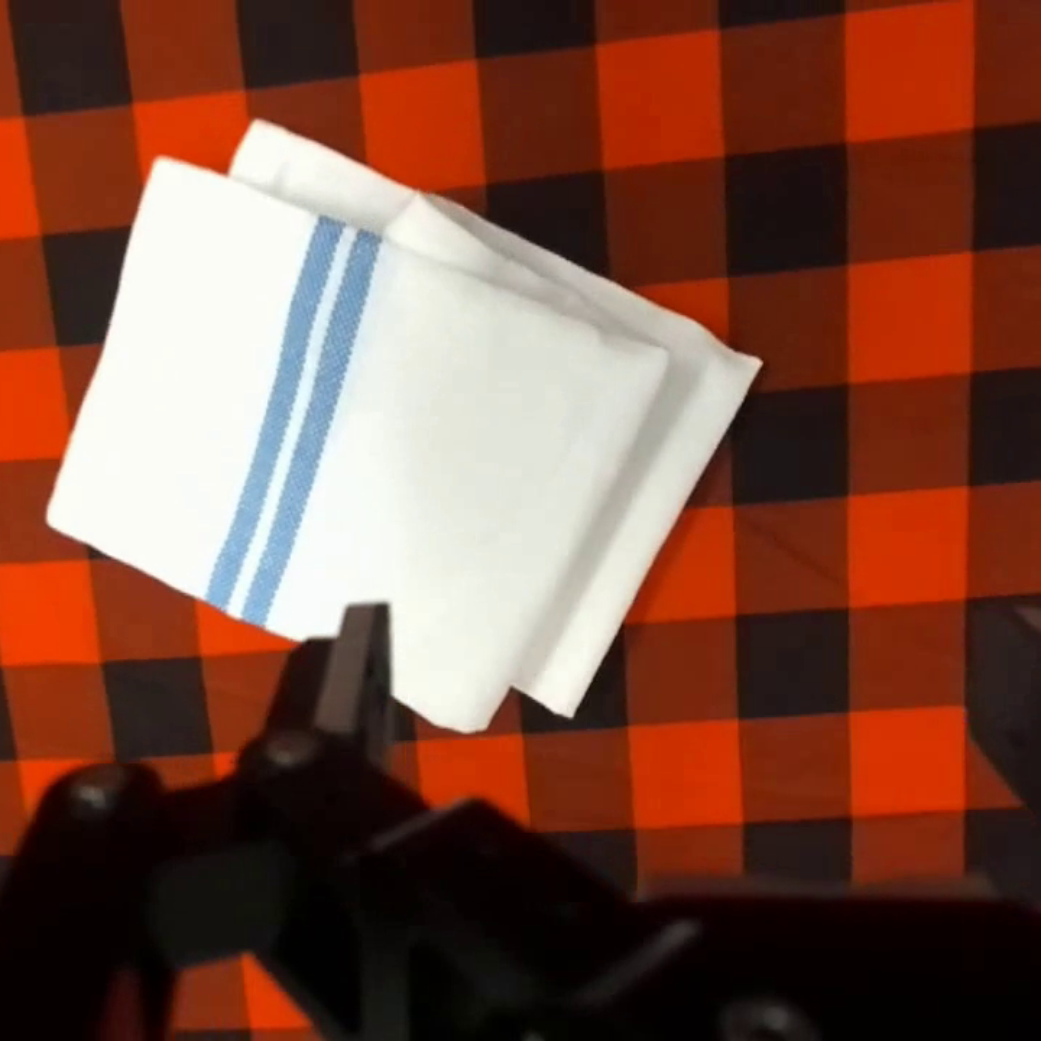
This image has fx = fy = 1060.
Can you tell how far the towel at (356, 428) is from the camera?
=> about 37.0cm
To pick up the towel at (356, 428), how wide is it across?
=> about 17.9cm
